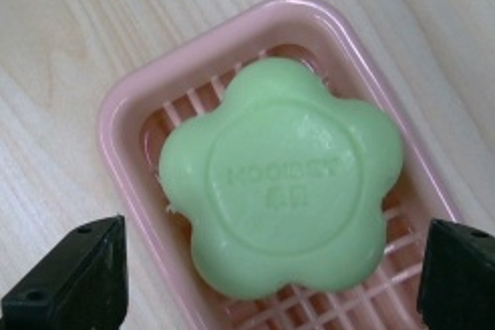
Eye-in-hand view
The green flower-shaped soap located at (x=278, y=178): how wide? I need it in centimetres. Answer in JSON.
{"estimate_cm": 6.1}
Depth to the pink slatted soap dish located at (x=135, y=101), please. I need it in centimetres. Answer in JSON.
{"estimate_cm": 13.2}
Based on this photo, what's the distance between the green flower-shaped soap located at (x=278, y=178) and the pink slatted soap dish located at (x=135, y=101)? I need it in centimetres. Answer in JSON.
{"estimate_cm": 5.3}
